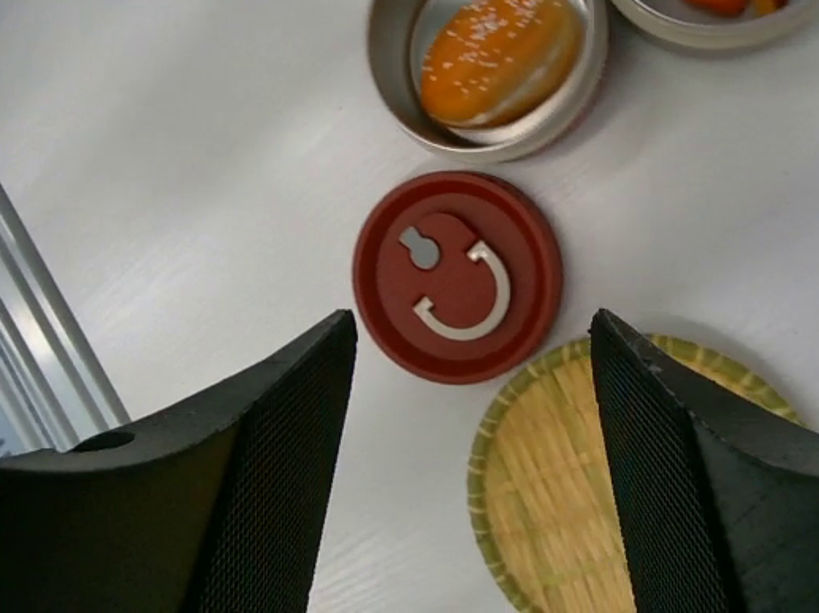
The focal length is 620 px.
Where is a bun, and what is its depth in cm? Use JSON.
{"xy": [498, 51], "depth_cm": 27.3}
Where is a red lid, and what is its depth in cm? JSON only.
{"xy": [458, 274], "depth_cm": 32.9}
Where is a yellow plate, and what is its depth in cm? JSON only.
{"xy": [548, 487], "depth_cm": 32.8}
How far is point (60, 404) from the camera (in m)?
0.44
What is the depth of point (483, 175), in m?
0.33
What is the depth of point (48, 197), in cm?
43.5
